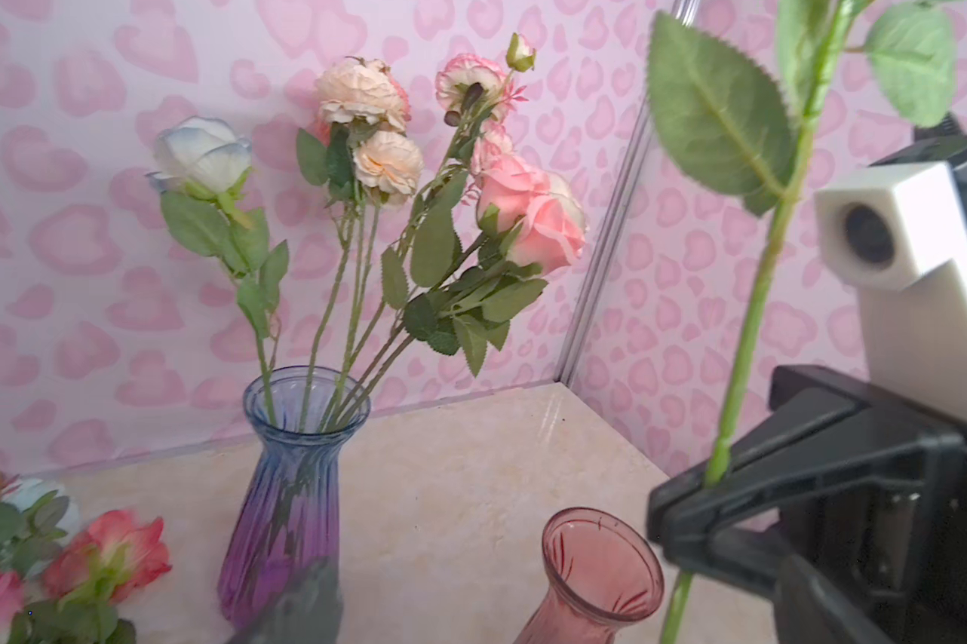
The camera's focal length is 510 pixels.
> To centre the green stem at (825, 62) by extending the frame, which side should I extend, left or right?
right
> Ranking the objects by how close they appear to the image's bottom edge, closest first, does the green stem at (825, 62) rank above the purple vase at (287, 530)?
no
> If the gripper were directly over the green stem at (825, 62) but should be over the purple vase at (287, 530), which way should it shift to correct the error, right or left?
left
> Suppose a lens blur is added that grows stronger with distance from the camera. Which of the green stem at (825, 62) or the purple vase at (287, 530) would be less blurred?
the green stem
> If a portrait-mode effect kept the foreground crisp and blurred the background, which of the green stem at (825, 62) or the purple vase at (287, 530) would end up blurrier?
the purple vase
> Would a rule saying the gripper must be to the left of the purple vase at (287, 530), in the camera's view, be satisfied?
no
